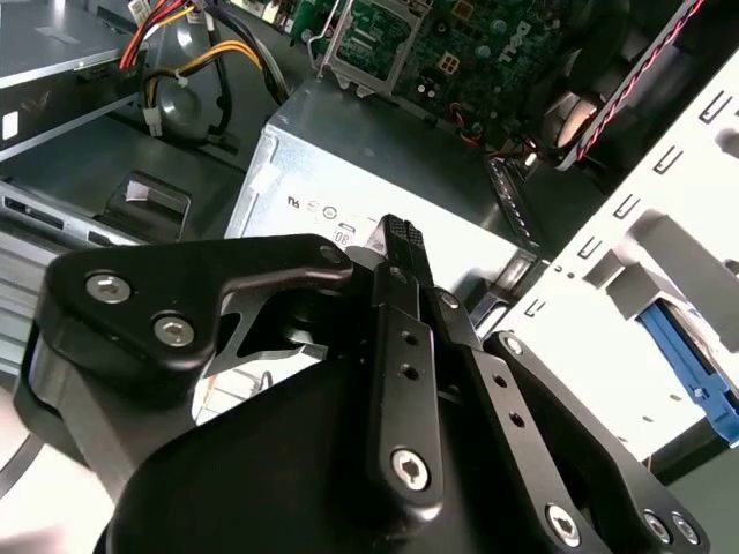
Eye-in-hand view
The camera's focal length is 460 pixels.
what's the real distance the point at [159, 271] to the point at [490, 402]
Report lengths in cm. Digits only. 6.5
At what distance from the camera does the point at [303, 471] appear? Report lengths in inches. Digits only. 2.6
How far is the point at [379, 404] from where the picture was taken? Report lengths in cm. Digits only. 7.2
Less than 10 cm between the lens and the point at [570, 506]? yep
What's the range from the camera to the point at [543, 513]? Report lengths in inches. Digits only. 2.6
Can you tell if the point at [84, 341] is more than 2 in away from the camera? yep
